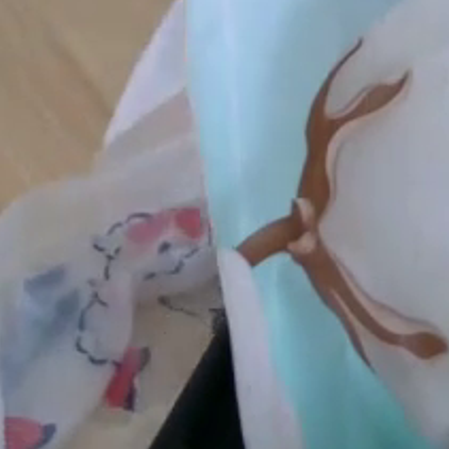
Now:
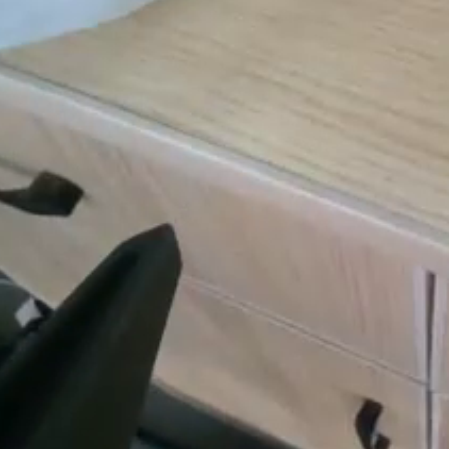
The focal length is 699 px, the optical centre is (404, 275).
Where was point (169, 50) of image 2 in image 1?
out of view
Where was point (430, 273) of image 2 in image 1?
out of view
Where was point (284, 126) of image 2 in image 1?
out of view
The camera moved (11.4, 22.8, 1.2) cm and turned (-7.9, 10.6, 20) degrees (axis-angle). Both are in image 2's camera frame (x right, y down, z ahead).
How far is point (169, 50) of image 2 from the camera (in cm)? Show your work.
Same point in image 1: out of view, so can't triangulate
Depth ~ 22.9 cm
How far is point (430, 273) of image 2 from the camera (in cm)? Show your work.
Same point in image 1: out of view, so can't triangulate
Depth ~ 22.0 cm
